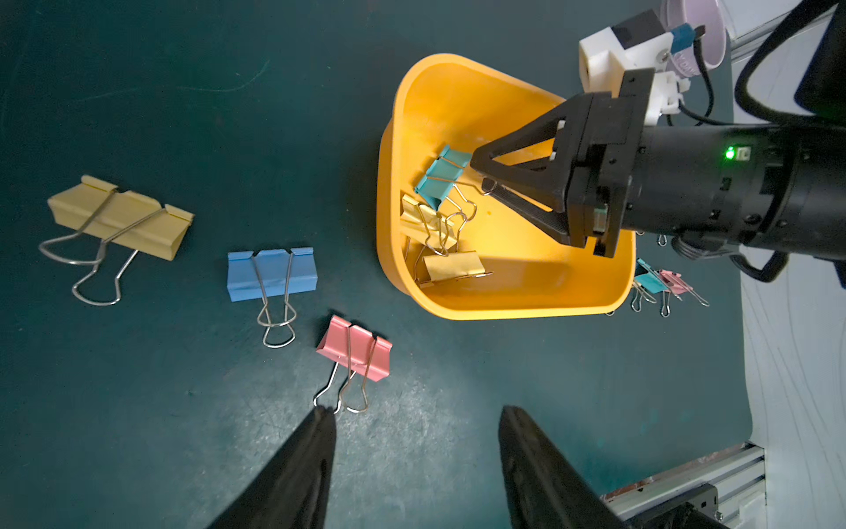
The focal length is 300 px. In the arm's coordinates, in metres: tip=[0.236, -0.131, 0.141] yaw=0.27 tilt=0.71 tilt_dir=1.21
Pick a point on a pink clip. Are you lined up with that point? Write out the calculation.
Pink clip: pixel (333, 344)
Going straight down, the gripper lands at: (340, 350)
Offset right in the picture ≈ -0.004 m
Offset up in the picture ≈ 0.003 m
Picture right, in the arm's axes = (cos(yaw), sin(yaw)) = (cos(0.27), sin(0.27)) = (0.964, 0.267)
Picture up, in the arm's axes = (-sin(yaw), cos(yaw)) = (-0.267, 0.964)
Move = offset right × picture right + offset up × picture up = -0.004 × (0.964, 0.267) + 0.003 × (-0.267, 0.964) = (-0.005, 0.002) m
Goal = tip + move = (0.236, -0.131) + (-0.005, 0.002) = (0.231, -0.129) m
Distance to move = √((-0.005)² + 0.002²) = 0.005 m
Lined up (within 0.02 m)? 0.005 < 0.02, so yes
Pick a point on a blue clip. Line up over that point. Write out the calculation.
Blue clip: pixel (447, 168)
Going straight down, the gripper lands at: (340, 350)
Offset right in the picture ≈ 0.090 m
Offset up in the picture ≈ 0.134 m
Picture right, in the arm's axes = (cos(yaw), sin(yaw)) = (cos(0.27), sin(0.27)) = (0.964, 0.267)
Picture up, in the arm's axes = (-sin(yaw), cos(yaw)) = (-0.267, 0.964)
Move = offset right × picture right + offset up × picture up = 0.090 × (0.964, 0.267) + 0.134 × (-0.267, 0.964) = (0.051, 0.153) m
Goal = tip + move = (0.236, -0.131) + (0.051, 0.153) = (0.287, 0.022) m
Distance to move = √(0.051² + 0.153²) = 0.161 m
Lined up before the move (within 0.02 m)? 0.161 ≥ 0.02, so no
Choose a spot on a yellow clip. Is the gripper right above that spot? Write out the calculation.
Yellow clip: pixel (157, 236)
Going straight down, the gripper lands at: (340, 350)
Offset right in the picture ≈ -0.100 m
Offset up in the picture ≈ 0.067 m
Picture right, in the arm's axes = (cos(yaw), sin(yaw)) = (cos(0.27), sin(0.27)) = (0.964, 0.267)
Picture up, in the arm's axes = (-sin(yaw), cos(yaw)) = (-0.267, 0.964)
Move = offset right × picture right + offset up × picture up = -0.100 × (0.964, 0.267) + 0.067 × (-0.267, 0.964) = (-0.114, 0.038) m
Goal = tip + move = (0.236, -0.131) + (-0.114, 0.038) = (0.122, -0.093) m
Distance to move = √((-0.114)² + 0.038²) = 0.120 m
Lined up (within 0.02 m)? 0.120 ≥ 0.02, so no
